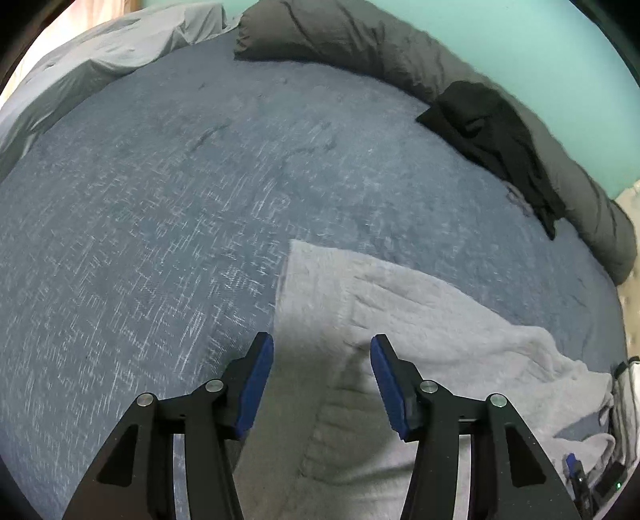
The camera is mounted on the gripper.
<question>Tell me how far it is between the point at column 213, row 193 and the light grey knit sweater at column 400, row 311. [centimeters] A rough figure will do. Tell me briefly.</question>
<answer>Somewhere around 20 cm.</answer>
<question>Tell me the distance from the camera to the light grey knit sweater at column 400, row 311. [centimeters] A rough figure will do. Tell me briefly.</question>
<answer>Looks like 19 cm.</answer>
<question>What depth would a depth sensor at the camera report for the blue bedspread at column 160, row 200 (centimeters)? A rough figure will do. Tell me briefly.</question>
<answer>Around 20 cm.</answer>
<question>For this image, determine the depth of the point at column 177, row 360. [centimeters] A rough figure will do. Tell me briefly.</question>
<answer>Roughly 15 cm.</answer>
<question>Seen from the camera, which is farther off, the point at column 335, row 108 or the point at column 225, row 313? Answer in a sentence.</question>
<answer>The point at column 335, row 108 is further away.</answer>
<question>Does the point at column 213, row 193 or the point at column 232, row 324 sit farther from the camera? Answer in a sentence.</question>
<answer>It would be the point at column 213, row 193.</answer>
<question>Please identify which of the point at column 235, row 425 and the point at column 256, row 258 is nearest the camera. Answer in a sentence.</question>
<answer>I'd say the point at column 235, row 425.</answer>
